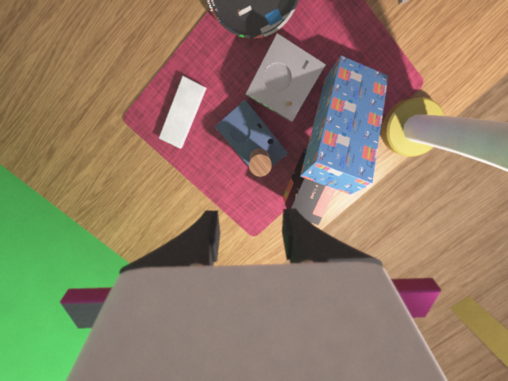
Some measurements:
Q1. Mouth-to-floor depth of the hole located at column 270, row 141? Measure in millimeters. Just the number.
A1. 12

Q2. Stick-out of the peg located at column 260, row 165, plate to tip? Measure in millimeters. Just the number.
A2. 61

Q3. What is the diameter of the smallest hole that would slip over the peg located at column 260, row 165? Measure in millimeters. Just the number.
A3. 31

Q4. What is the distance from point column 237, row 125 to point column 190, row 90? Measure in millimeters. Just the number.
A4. 87

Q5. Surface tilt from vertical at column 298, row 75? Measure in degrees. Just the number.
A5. 90

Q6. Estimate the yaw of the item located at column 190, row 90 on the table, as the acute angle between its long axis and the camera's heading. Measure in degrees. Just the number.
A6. 26

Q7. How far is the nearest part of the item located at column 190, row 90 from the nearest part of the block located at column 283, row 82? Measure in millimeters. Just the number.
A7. 63

